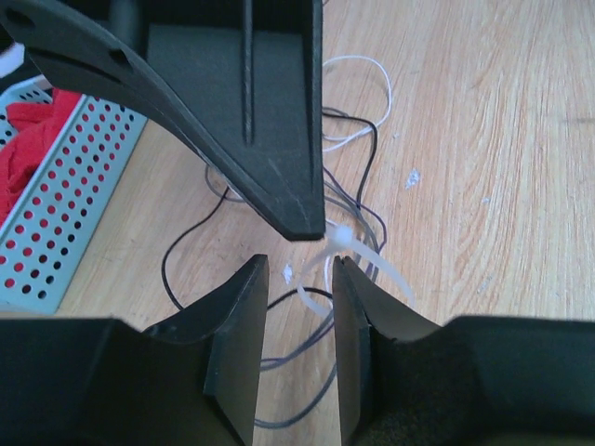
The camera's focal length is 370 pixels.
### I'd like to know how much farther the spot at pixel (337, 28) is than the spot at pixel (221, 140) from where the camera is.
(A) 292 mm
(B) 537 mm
A

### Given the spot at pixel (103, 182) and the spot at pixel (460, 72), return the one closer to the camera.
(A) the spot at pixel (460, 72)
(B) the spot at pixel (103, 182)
A

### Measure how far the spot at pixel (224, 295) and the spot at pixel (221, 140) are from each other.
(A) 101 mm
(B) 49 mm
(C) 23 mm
B

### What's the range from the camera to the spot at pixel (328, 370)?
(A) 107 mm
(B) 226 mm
B

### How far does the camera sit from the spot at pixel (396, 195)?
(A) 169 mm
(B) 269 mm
B

